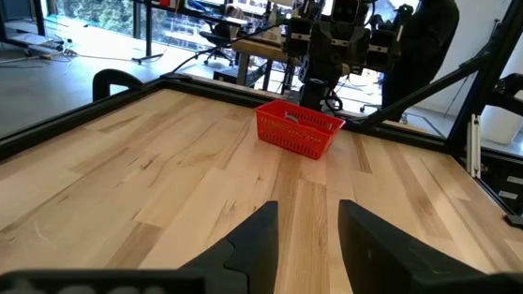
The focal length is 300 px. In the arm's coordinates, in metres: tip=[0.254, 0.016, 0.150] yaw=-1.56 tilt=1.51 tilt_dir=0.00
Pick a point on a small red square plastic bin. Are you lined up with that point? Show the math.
Small red square plastic bin: at (295, 128)
Spot straight below the gripper: below the picture
Error right in the picture ≈ 0.029 m
Error up in the picture ≈ 0.421 m
Picture right, in the arm's axes = (cos(yaw), sin(yaw)) = (cos(-1.56), sin(-1.56)) = (0.011, -1.000)
Picture up, in the arm's axes = (-sin(yaw), cos(yaw)) = (1.000, 0.011)
Move = error right × picture right + error up × picture up = 0.029 × (0.011, -1.000) + 0.421 × (1.000, 0.011) = (0.421, -0.024) m
Goal = tip + move = (0.254, 0.016) + (0.421, -0.024) = (0.675, -0.008) m
Distance to move = √(0.421² + (-0.024)²) = 0.422 m
Lined up (within 0.02 m)? 0.422 ≥ 0.02, so no
